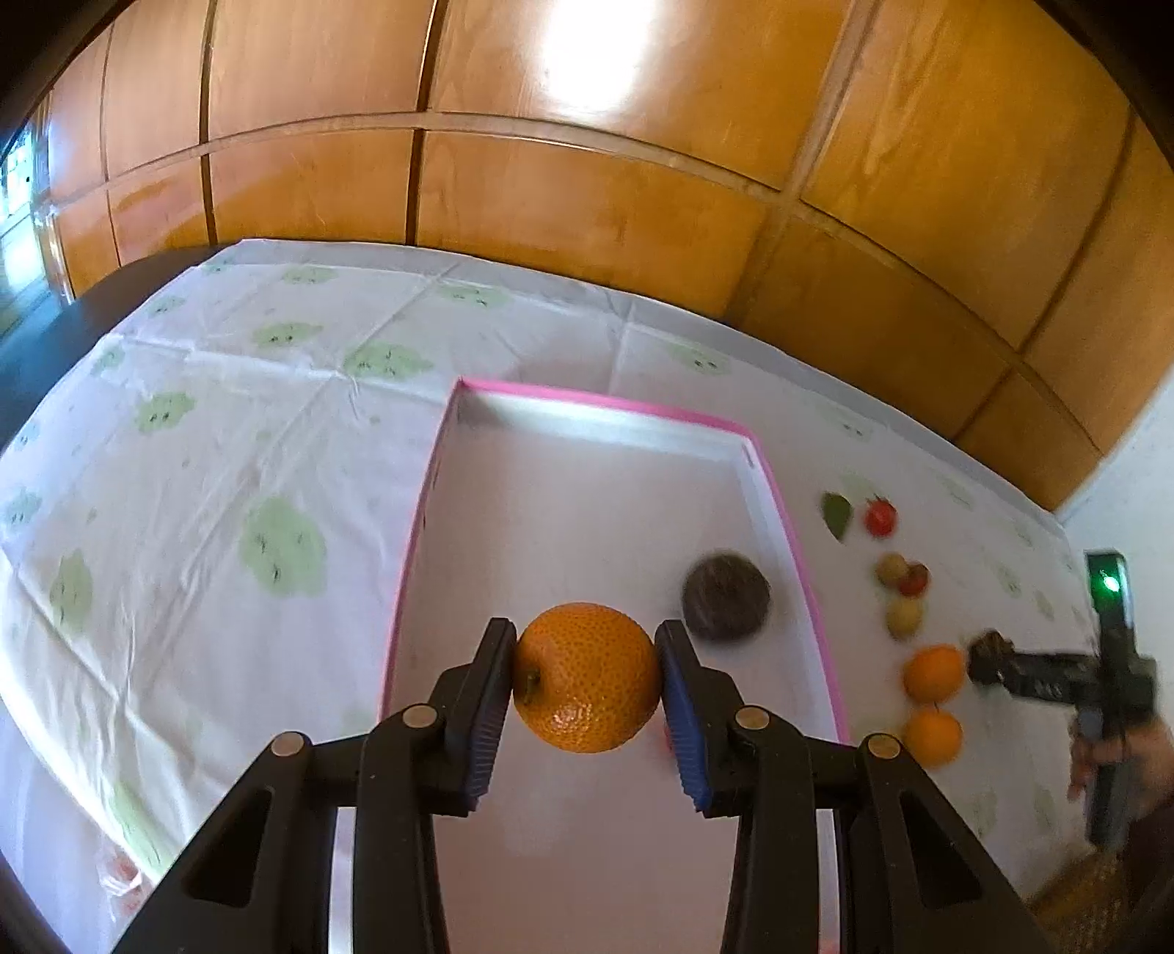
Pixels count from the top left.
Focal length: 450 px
(1) Cutting the print down the middle and keeping only the right piece, would you still have most of the small red fruit at column 882, row 514?
Solution: yes
(2) Reading the photo as a north-up map, which of the small red fruit at column 882, row 514 or the orange at column 585, row 664 would you reach first when walking in from its southern edge?
Solution: the orange
(3) If I drag the small red fruit at column 882, row 514 straight away from the orange at column 585, row 664, which way does it move in the image, right or left?
Solution: right
